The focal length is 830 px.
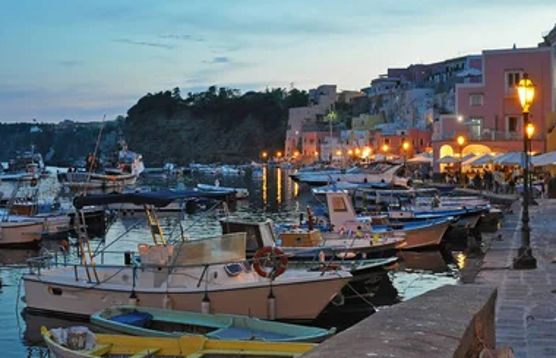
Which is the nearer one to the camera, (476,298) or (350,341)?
(350,341)

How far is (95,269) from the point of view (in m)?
19.9

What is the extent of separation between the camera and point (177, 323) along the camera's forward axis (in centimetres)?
1525

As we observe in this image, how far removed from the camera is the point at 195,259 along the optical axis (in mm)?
18501

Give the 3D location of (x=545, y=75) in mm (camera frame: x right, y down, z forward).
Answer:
(19852, -7725, 61446)

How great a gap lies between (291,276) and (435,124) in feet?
200

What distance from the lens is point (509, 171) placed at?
2417 inches

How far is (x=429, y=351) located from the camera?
14.5ft

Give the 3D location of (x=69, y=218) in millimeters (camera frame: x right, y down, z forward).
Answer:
(-10929, 2067, 43506)

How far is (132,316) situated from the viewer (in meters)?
15.7

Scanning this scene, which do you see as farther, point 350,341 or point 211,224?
point 211,224

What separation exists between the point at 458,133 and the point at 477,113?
2161 millimetres

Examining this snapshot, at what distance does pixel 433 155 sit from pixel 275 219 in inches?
839

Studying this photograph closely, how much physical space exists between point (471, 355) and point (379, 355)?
1.58m

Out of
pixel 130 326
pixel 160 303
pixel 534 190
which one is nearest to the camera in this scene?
pixel 130 326

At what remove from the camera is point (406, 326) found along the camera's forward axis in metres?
5.10

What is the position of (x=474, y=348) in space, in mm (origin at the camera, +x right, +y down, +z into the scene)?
(1352, 1165, 5738)

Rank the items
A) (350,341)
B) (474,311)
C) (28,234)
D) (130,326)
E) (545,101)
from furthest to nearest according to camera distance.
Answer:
(545,101) → (28,234) → (130,326) → (474,311) → (350,341)

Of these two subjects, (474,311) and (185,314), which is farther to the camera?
(185,314)

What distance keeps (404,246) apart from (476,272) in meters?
15.2

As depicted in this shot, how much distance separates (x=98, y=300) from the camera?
753 inches

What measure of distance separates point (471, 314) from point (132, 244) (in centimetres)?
3384

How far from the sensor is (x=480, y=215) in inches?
1402
